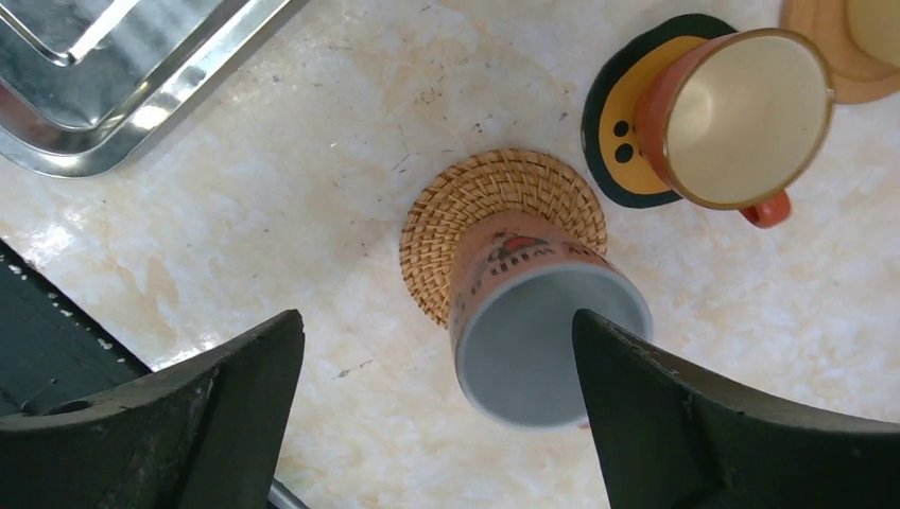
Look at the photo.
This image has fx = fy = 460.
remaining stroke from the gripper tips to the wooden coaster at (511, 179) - 9.3 centimetres
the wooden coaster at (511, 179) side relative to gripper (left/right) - Right
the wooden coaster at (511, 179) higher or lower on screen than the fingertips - Higher
